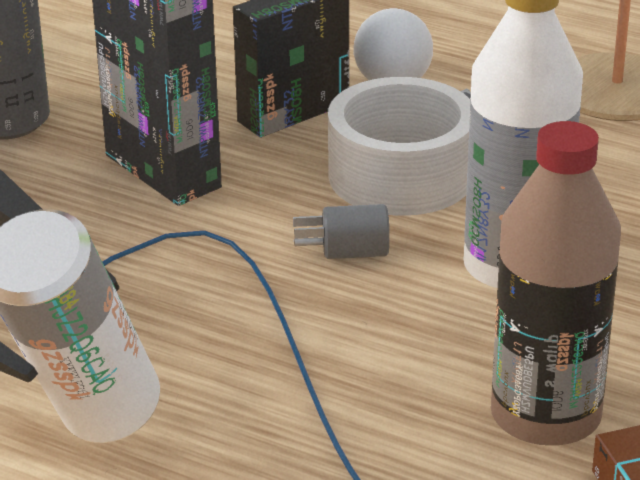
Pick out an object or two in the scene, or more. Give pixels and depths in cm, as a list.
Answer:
- plug (346,231): 108.3 cm
- bottle (555,294): 90.0 cm

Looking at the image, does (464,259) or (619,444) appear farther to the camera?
(464,259)

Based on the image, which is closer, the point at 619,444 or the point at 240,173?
the point at 619,444

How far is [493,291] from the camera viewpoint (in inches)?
42.23

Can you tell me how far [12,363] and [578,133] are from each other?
29.9 centimetres

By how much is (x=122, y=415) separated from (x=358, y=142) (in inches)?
12.24

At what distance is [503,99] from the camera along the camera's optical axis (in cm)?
100.4

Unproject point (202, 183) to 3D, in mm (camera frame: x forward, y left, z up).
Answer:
(1157, 76, 37)

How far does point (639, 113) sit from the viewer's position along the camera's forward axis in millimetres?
1234

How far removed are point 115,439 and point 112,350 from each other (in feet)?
0.222

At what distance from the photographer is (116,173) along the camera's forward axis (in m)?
1.187

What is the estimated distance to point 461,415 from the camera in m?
0.977

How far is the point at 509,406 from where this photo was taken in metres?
0.954

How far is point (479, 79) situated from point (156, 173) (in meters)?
0.249

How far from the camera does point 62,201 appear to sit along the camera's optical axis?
3.804 feet

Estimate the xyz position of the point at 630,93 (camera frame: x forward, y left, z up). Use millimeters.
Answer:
(1254, -218, 103)

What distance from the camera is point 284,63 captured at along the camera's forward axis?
47.45 inches

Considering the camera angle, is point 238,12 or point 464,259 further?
point 238,12
